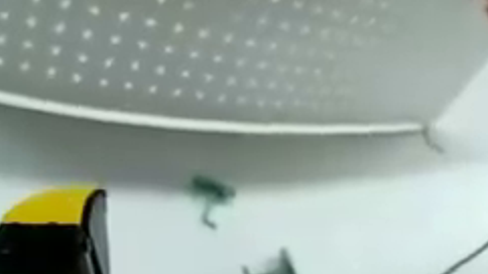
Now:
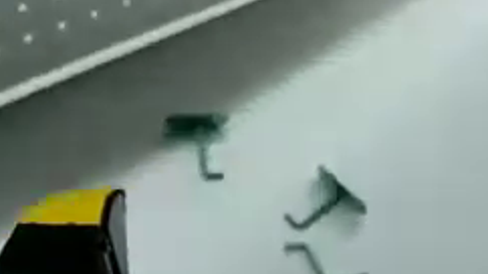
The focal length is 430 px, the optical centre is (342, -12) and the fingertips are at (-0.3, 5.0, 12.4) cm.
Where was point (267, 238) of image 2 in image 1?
out of view
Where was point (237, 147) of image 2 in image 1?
[234, 214]
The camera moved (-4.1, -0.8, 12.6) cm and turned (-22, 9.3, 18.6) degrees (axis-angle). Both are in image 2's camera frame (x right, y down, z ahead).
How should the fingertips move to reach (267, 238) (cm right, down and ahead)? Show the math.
Match in image 1: out of view, so can't triangulate
Depth by eye ≈ 22.6 cm
Right of the camera ≈ -4.5 cm
Down from the camera ≈ 15.2 cm
From the fingertips = (right, down, depth) − fingertips = (-4.5, 15.2, 22.6) − (-0.3, 5.0, 12.4) = (-4.2, 10.2, 10.2) cm
Would the fingertips close on that exact spot? no
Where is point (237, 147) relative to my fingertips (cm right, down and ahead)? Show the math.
Match in image 1: (234, 214)
Lens distortion: too large to triangulate
Depth by eye ≈ 27.3 cm
Right of the camera ≈ -7.2 cm
Down from the camera ≈ 10.9 cm
From the fingertips = (right, down, depth) − fingertips = (-7.2, 10.9, 27.3) − (-0.3, 5.0, 12.4) = (-6.9, 5.9, 14.9) cm
Would the fingertips close on that exact spot? no
